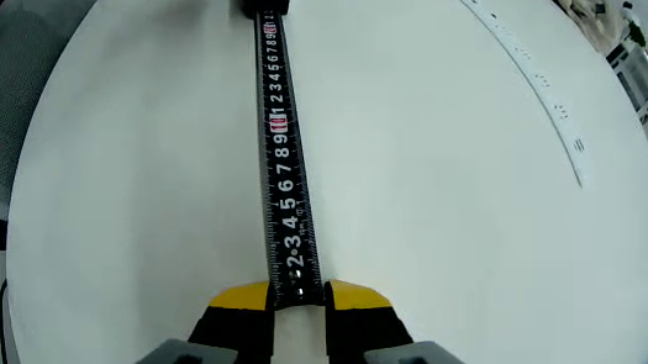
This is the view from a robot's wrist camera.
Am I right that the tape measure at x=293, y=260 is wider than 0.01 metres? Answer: yes
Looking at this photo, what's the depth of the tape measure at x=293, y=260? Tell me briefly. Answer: From the lens, the tape measure at x=293, y=260 is about 0.114 metres away.
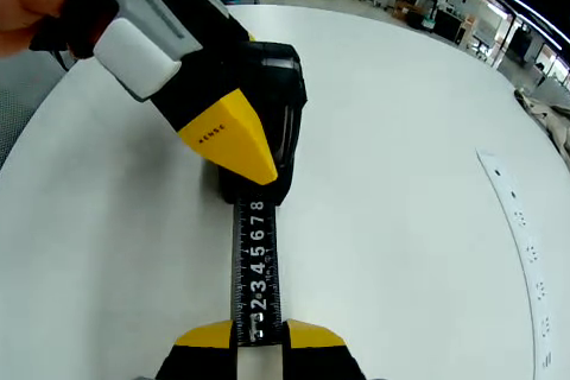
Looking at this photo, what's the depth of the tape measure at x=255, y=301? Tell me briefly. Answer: From the lens, the tape measure at x=255, y=301 is about 0.117 metres away.
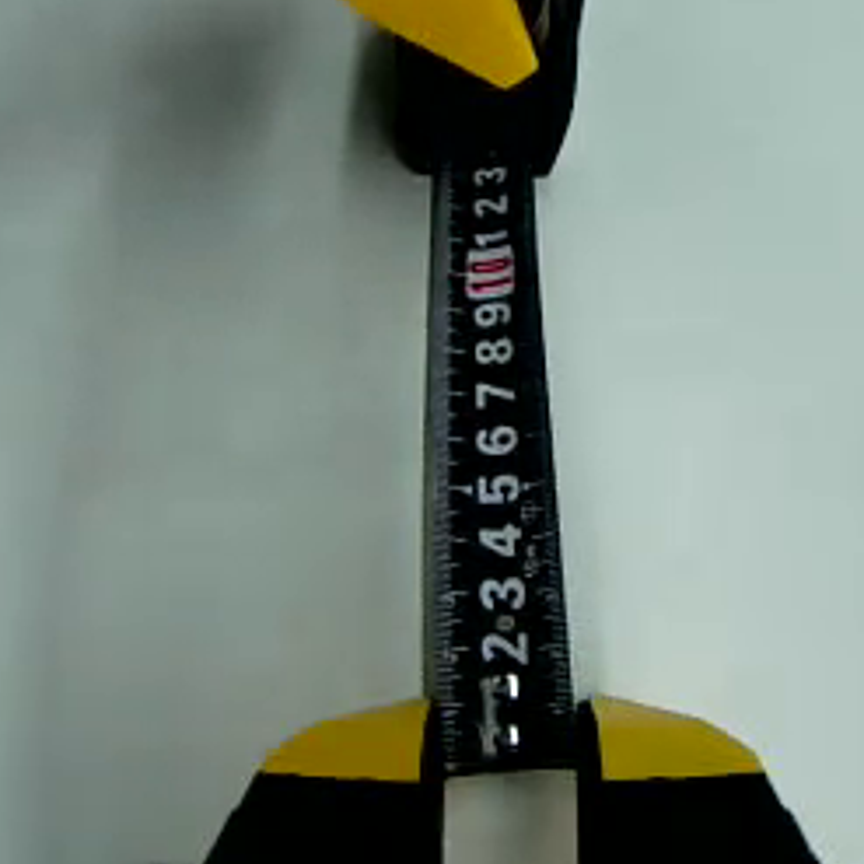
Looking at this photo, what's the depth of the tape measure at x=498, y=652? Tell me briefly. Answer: From the lens, the tape measure at x=498, y=652 is about 0.116 metres away.
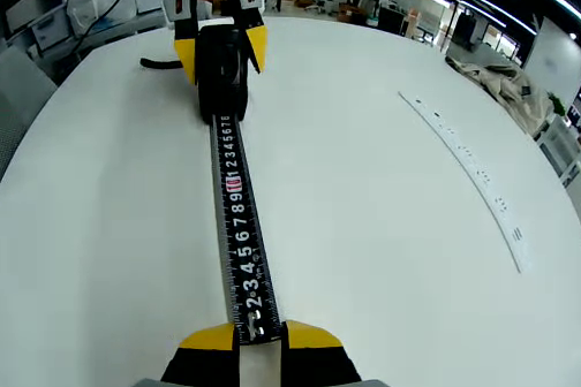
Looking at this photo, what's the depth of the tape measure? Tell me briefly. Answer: From the lens, the tape measure is about 0.115 metres away.
